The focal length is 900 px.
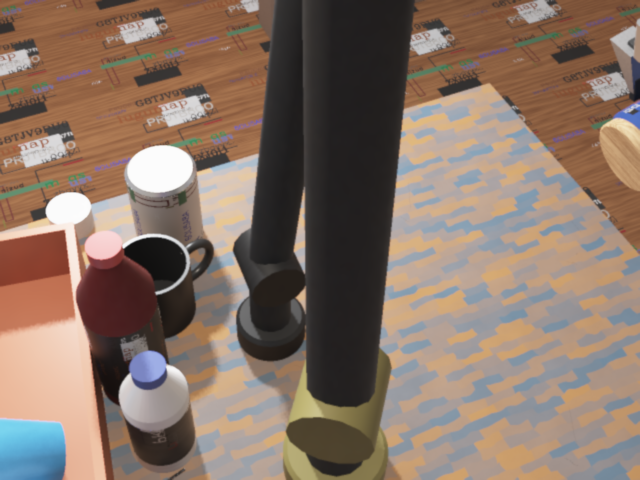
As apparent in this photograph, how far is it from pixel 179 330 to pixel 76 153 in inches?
45.14

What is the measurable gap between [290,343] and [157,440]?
0.174 m

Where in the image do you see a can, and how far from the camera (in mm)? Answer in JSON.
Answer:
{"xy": [165, 194], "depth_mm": 914}

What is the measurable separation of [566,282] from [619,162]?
5.63 inches

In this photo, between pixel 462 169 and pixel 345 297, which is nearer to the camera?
pixel 345 297

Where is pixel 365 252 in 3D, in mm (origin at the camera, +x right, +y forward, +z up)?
(28, 562, -8)

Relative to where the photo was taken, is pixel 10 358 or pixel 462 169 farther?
pixel 462 169

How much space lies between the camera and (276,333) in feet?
2.941

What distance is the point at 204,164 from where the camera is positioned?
1.962 meters

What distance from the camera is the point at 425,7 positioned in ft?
7.694

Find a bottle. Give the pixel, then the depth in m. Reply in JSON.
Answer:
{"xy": [158, 413], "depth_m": 0.760}

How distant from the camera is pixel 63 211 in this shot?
100.1 cm

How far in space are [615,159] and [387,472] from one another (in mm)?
403

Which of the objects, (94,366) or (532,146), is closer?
(94,366)

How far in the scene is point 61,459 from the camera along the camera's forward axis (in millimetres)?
793

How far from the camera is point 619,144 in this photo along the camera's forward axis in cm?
92.0

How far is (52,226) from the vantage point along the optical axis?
3.036 feet

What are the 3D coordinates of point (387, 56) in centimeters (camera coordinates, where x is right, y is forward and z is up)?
(3.4, 44.8, 9.1)

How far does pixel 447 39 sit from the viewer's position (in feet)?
7.422
